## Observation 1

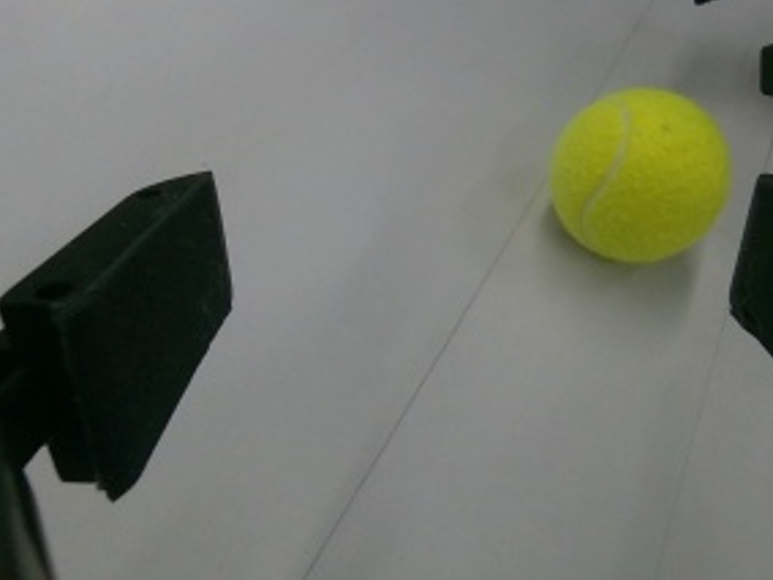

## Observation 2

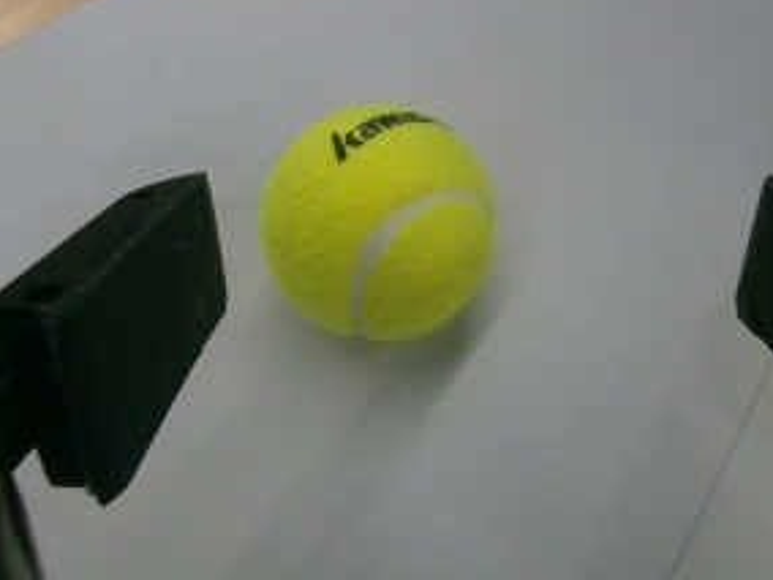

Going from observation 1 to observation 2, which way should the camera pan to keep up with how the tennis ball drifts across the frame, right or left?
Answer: left
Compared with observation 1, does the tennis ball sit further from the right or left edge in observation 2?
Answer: right
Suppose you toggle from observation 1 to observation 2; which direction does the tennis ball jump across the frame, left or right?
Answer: left
